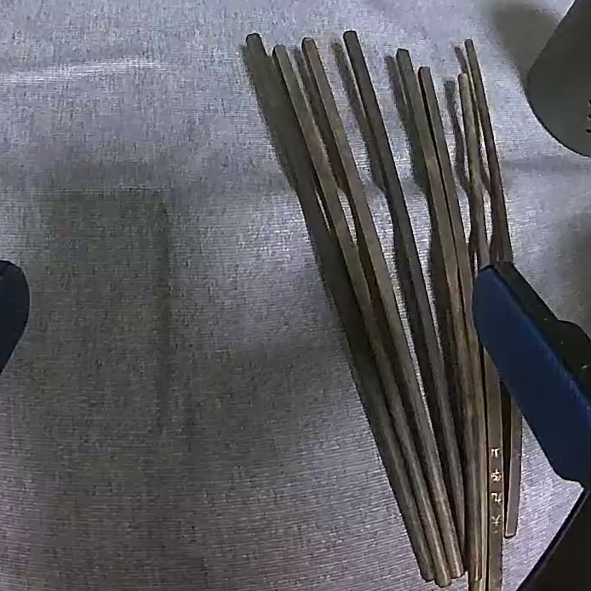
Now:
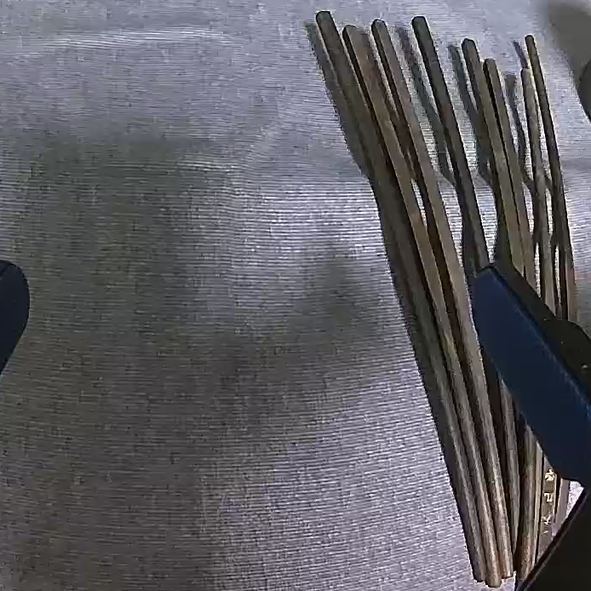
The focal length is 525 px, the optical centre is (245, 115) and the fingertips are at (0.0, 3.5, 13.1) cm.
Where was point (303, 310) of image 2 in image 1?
[232, 319]
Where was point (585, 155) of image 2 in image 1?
[531, 154]
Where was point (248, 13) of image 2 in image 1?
[184, 40]
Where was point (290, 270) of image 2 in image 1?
[220, 282]
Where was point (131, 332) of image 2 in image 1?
[73, 343]
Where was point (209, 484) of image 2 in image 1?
[148, 483]
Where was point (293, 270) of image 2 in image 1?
[222, 282]
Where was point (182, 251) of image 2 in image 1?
[118, 268]
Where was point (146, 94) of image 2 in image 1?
[87, 124]
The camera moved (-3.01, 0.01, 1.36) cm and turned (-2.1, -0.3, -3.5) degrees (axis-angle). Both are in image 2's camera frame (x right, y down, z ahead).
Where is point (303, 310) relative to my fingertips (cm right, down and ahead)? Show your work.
Match in image 1: (232, 319)
Lens distortion: small
With the camera's turn undone = (232, 319) rotated by (2.1, 0.3, 3.5) degrees = (223, 296)
Disparity in x = 223 - 303 = -80 px
Pixels from centre = 223 - 245 = -22 px
Depth = (focal length * move right - pixels from centre * move ahead) / disparity = (525 * (-3.01) - (-22) * 1.36) / (-80) = (-1580.25 - (-29.92)) / (-80) = -1550.33 / (-80) = 19.4 cm
Right of the camera: about 2.3 cm
Down from the camera: about 7.6 cm
Offset = (right, down, depth) - fingertips = (2.3, 7.6, 19.4) - (0.0, 3.5, 13.1) = (2.3, 4.1, 6.3) cm
Would closing now pinch that exact spot? no
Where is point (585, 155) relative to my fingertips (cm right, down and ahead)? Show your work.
Match in image 1: (531, 154)
Lens distortion: too large to triangulate
Depth by eye: about 24.2 cm
Right of the camera: about 18.5 cm
Down from the camera: about 2.2 cm
Offset = (right, down, depth) - fingertips = (18.5, 2.2, 24.2) - (0.0, 3.5, 13.1) = (18.5, -1.3, 11.1) cm
Would closing now pinch that exact spot? no
